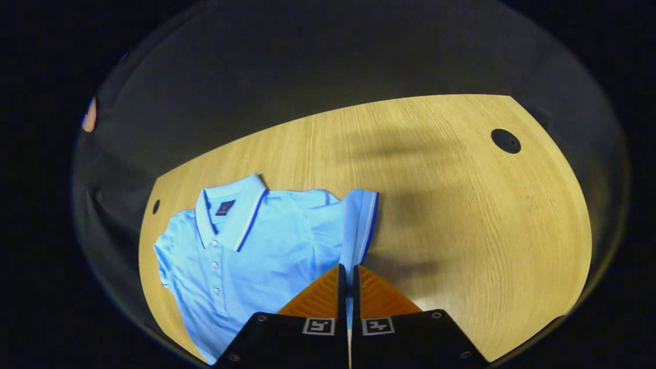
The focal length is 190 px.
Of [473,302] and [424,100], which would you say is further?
[424,100]

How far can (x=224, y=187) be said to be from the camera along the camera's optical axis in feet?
0.946

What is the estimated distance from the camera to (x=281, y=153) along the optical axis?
11.57 inches

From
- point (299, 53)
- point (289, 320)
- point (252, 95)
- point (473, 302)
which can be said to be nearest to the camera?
point (289, 320)

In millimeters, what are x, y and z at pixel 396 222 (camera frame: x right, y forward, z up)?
(70, 180, -45)

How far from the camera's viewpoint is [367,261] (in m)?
0.169

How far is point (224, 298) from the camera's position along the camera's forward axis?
182mm

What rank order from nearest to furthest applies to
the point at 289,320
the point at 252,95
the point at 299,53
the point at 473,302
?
the point at 289,320
the point at 473,302
the point at 299,53
the point at 252,95

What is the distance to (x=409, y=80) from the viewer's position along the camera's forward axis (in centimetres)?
22.9

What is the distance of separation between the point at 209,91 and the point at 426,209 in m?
0.358

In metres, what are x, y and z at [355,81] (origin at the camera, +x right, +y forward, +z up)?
(0.037, 0.239, 0.176)

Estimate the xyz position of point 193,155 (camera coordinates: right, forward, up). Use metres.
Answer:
(-0.358, 0.393, 0.087)

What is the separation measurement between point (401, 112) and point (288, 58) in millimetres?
194

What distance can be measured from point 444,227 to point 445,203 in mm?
30

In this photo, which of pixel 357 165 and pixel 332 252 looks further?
pixel 357 165

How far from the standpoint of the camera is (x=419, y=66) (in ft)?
0.645

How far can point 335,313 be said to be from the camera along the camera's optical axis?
0.243 ft

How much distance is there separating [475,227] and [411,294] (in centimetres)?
10.2

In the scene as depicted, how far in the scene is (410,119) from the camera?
0.249 m

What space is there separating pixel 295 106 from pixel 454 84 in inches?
11.03

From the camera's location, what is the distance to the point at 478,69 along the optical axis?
0.166 meters

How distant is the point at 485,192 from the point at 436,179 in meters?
0.065

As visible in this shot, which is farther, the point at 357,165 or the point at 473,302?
the point at 357,165
